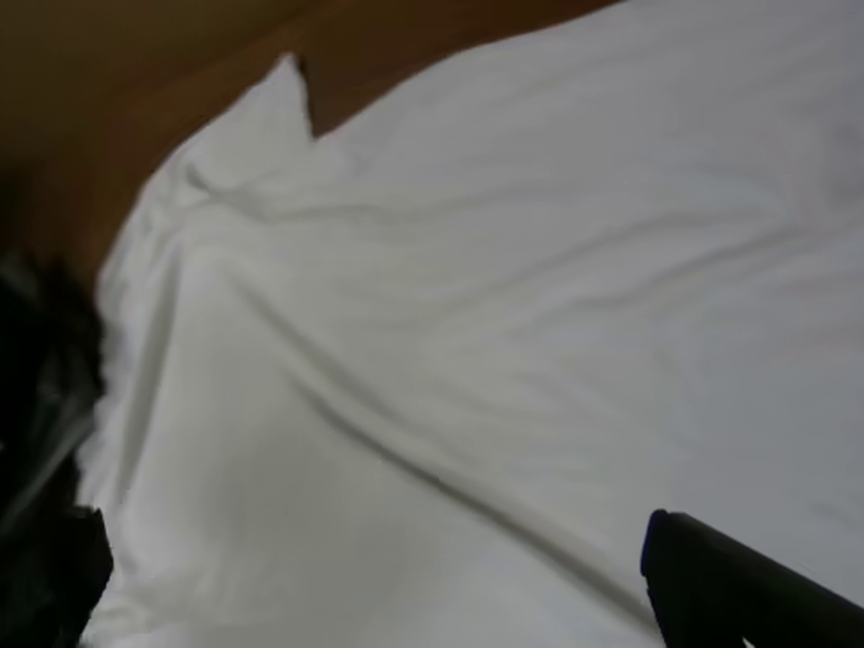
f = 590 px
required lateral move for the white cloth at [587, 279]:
right
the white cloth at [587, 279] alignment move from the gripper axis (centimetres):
right 11, down 4
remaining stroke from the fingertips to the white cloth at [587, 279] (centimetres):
23
